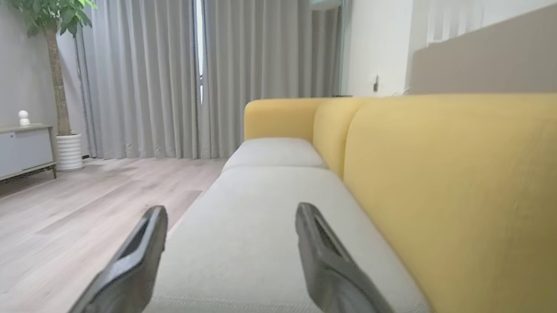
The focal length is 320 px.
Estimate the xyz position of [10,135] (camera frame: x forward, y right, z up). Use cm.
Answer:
(210.5, -196.1, 17.2)

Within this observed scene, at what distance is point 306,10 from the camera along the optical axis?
3426mm

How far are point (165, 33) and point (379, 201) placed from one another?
10.570ft

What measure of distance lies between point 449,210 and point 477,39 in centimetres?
79.6

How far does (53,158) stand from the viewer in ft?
8.46

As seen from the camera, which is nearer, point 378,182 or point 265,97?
point 378,182

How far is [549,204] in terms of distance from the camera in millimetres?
461

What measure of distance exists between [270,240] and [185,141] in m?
3.11

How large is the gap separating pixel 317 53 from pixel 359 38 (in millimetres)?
857

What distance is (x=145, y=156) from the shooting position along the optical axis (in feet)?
11.92

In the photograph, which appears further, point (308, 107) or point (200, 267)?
point (308, 107)

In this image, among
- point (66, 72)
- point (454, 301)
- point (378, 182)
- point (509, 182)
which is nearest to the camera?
point (509, 182)

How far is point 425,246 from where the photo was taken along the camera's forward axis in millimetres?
667

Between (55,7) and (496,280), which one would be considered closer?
(496,280)

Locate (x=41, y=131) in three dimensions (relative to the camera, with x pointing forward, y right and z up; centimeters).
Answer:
(242.9, -196.0, 22.4)

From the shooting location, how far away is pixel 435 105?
32.96 inches

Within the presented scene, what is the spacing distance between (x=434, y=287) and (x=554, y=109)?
33.9cm

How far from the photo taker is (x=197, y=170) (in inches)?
117.91

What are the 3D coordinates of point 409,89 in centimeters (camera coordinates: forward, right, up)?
(170.8, 62.3, 32.1)

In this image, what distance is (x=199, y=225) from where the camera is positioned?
0.80 meters

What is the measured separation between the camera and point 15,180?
253.8 centimetres

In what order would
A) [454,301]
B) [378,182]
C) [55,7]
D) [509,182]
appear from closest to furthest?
[509,182], [454,301], [378,182], [55,7]

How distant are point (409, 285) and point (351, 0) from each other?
9.541 ft
